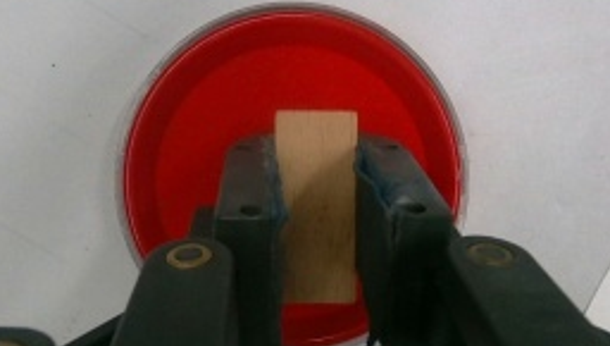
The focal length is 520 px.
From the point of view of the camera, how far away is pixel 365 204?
95 mm

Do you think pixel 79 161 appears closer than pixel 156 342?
No

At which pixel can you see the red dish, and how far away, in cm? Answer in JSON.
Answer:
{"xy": [175, 153], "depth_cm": 11.8}

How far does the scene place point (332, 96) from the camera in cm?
11.9

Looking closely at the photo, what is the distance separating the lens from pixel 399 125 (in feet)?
0.393

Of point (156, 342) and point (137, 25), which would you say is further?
point (137, 25)

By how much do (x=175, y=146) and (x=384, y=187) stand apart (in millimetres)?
53

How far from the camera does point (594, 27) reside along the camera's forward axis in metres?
0.133

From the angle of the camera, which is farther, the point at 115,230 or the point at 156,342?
the point at 115,230

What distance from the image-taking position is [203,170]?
119 mm

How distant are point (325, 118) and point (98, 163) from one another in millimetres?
64

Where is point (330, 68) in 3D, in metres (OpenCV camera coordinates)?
(0.005, -0.023, 0.119)

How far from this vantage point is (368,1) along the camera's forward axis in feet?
0.432

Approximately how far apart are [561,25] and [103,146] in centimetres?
11.8

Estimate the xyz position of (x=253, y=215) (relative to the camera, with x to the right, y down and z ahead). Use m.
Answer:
(-0.008, 0.007, 0.080)

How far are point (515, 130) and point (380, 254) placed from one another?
6.6 cm

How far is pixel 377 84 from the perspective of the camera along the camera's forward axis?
0.120 m

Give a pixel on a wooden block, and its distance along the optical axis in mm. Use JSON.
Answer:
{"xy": [318, 206], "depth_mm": 102}

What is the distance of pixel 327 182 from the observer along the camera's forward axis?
0.102m
